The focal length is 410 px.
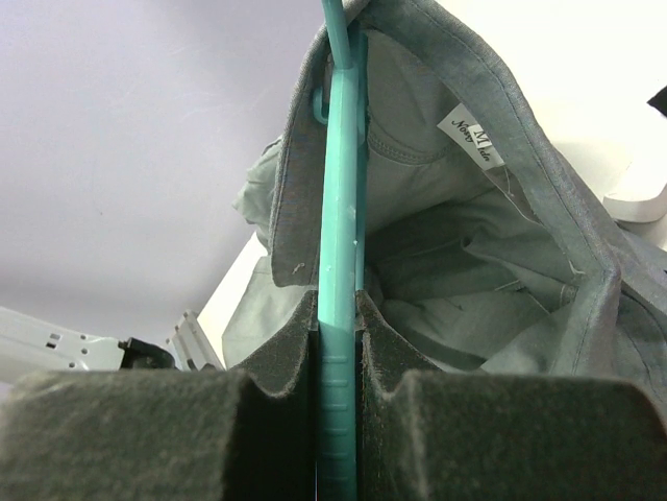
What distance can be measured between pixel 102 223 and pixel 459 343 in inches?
23.43

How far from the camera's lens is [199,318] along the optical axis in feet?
2.42

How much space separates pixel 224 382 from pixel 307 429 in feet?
0.17

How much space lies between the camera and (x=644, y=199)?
0.872ft

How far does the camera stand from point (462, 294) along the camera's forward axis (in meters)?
0.34

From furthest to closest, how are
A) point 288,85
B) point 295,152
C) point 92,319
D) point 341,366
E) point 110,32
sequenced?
point 288,85 > point 92,319 > point 110,32 > point 295,152 > point 341,366

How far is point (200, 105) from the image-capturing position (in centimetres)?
69.1

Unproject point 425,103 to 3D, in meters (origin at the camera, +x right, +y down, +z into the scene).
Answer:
(0.039, -0.070, 0.188)

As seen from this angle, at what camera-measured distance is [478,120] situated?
15.9 centimetres

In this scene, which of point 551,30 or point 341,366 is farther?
point 551,30

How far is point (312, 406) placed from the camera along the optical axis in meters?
0.09

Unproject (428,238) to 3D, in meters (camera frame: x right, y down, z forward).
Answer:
(0.080, -0.016, 0.372)

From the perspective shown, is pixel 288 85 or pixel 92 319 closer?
pixel 92 319

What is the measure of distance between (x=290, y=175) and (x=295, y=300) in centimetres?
36.5

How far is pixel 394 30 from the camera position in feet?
0.49

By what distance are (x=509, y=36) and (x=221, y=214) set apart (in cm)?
53.4

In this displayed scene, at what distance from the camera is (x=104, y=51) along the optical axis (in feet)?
1.99

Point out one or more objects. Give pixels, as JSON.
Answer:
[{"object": "white label", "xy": [475, 136]}, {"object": "hanger", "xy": [340, 209]}]
